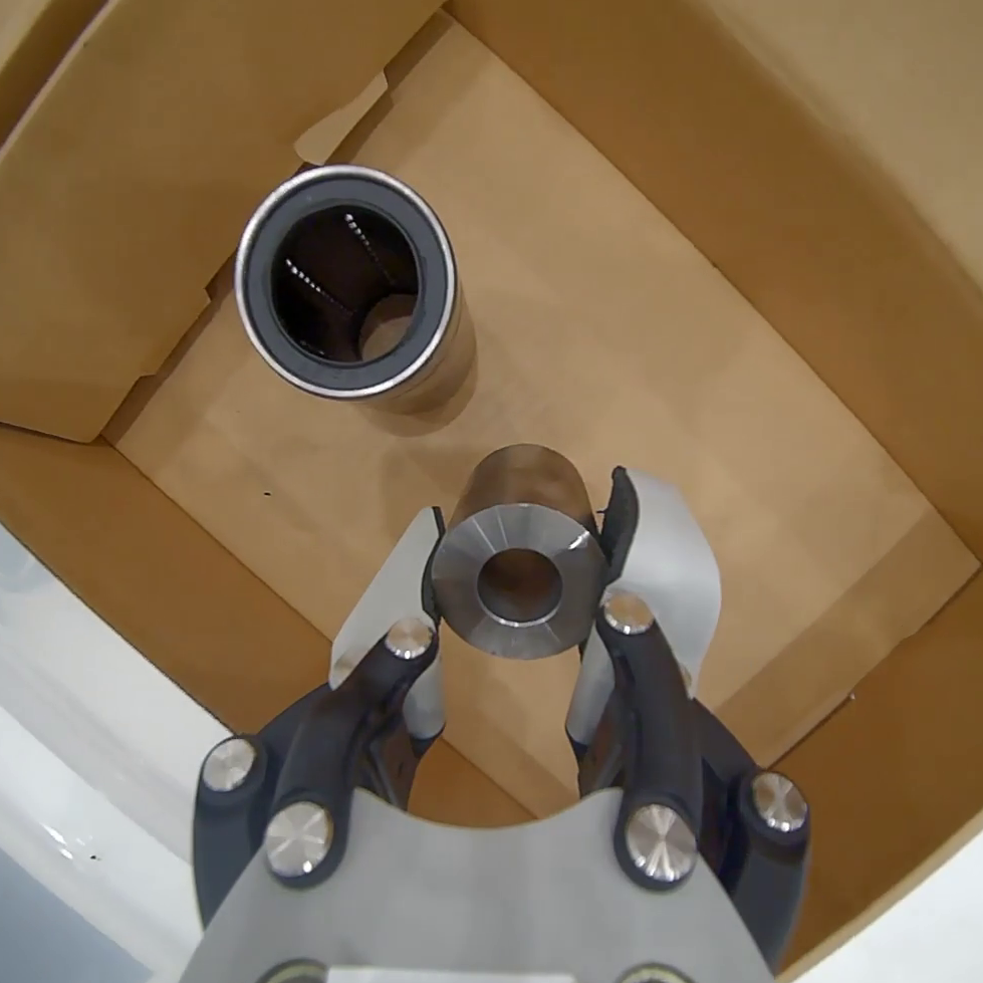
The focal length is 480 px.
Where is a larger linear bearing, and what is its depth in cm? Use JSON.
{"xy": [347, 293], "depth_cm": 14.4}
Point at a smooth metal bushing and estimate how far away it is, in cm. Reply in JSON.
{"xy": [519, 594], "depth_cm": 10.5}
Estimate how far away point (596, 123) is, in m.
0.148
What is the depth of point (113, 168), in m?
0.124
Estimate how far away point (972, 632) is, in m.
0.162
